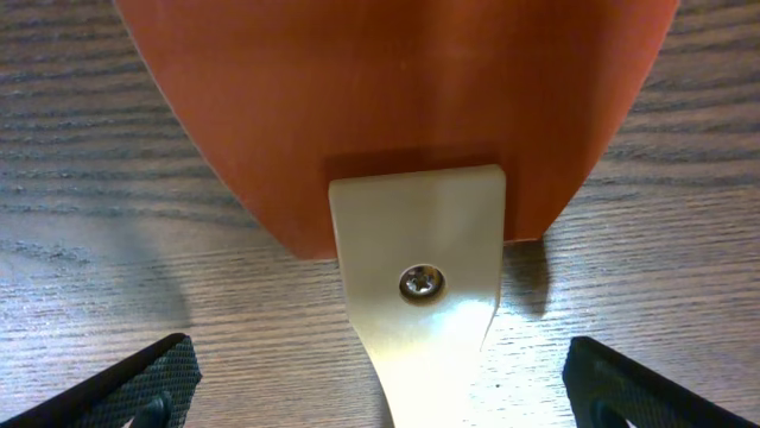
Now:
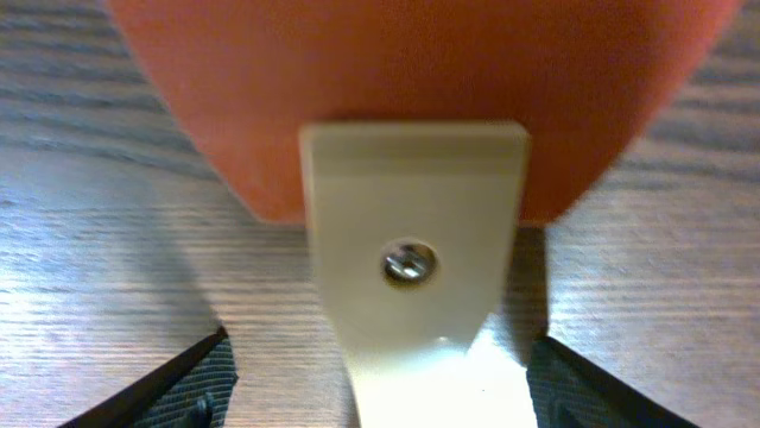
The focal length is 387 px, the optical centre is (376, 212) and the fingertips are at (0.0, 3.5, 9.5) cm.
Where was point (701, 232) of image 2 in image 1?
[666, 231]
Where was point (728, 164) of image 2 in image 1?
[680, 174]
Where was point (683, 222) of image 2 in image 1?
[650, 225]
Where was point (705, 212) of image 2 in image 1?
[667, 214]
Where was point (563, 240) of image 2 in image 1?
[550, 249]
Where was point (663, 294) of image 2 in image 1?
[642, 286]
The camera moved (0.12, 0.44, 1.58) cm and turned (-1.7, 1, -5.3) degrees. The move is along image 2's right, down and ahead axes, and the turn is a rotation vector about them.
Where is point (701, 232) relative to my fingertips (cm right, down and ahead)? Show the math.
In image 1: (666, 231)
Lens distortion: small
Without the rotation = (666, 231) rotated by (1.7, -1, 5.3) degrees = (653, 245)
Parallax in x = 653 - 701 = -48 px
Pixels from centre = 653 - 376 = 277 px
Depth = (focal length * move right - pixels from centre * move ahead) / parallax = (387 * 0.12 - 277 * 1.58) / (-48) = (46.44 - 437.66) / (-48) = -391.22 / (-48) = 8.2 cm
Right of the camera = (x - centre x) * depth / focal length = (701 - 376) * 8.2 / 387 = 6.9 cm
Down from the camera = (y - centre y) * depth / focal length = (232 - 212) * 8.2 / 387 = 0.4 cm
Offset = (right, down, depth) - fingertips = (6.9, 0.4, 8.2) - (0.0, 3.5, 9.5) = (6.9, -3.1, -1.3) cm
Between the fingers? no
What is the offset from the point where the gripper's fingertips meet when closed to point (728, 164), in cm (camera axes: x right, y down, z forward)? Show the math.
In image 1: (680, 174)
Lens distortion: small
Without the rotation = (680, 174) rotated by (1.7, -1, 5.3) degrees = (673, 191)
Parallax in x = 673 - 728 = -55 px
Pixels from centre = 673 - 376 = 297 px
Depth = (focal length * move right - pixels from centre * move ahead) / parallax = (387 * 0.12 - 297 * 1.58) / (-55) = (46.44 - 469.26) / (-55) = -422.82 / (-55) = 7.7 cm
Right of the camera = (x - centre x) * depth / focal length = (728 - 376) * 7.7 / 387 = 7.0 cm
Down from the camera = (y - centre y) * depth / focal length = (164 - 212) * 7.7 / 387 = -1.0 cm
Offset = (right, down, depth) - fingertips = (7.0, -1.0, 7.7) - (0.0, 3.5, 9.5) = (7.0, -4.5, -1.8) cm
Between the fingers? no
